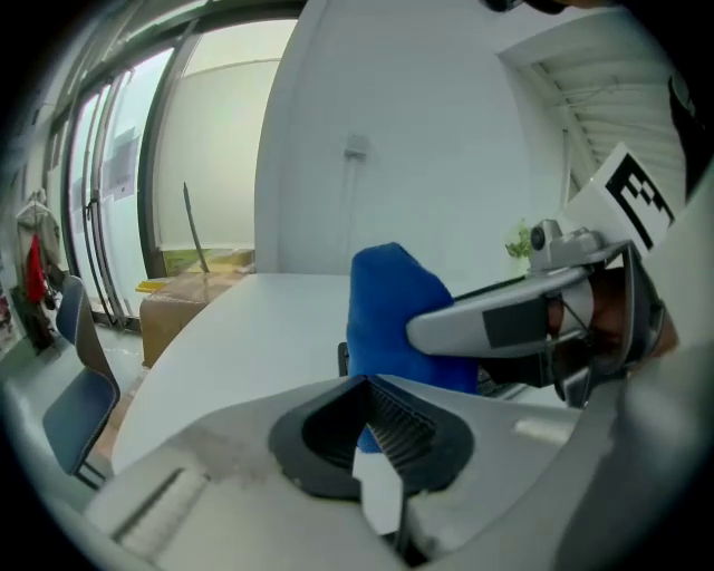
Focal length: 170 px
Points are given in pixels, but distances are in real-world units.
How far is the point at (349, 137) away from the point at (285, 234)?
The direct distance between the point at (349, 137) and the point at (285, 234) works out to 17.9 in.
Please report the distance between the lens and the point at (417, 332).
The point at (417, 332) has a depth from the camera of 3.7 in.
Is the point at (376, 147) at a shallower depth than the point at (260, 345)? Write 1 for yes and 0 for no.
0
If I'm looking through this camera, how far away is the point at (417, 345)?
The distance between the camera and the point at (417, 345) comes out to 3.7 in.
Please compute the straight-line distance between the point at (417, 345) and the point at (426, 229).
The segment joining the point at (417, 345) and the point at (426, 229) has a length of 30.1 in.
What is the depth value of the point at (285, 234)?
From the look of it, the point at (285, 234) is 24.0 in from the camera.
